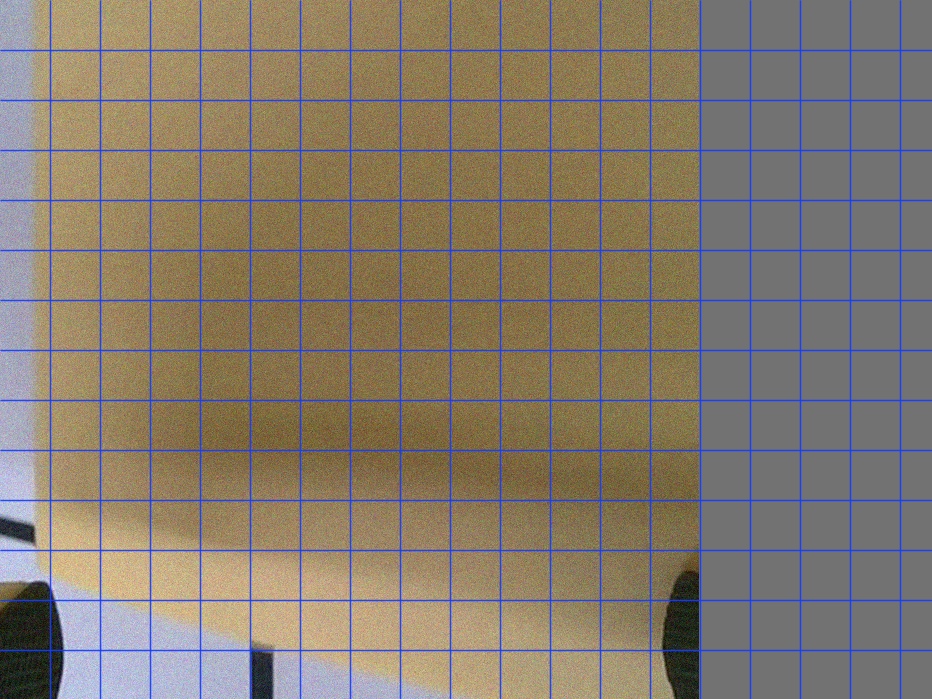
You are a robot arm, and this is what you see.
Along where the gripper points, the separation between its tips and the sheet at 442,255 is 1.8 centimeters.
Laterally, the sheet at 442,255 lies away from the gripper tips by 1.0 centimeters right.
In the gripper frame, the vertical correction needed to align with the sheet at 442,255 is 4.1 centimeters up.
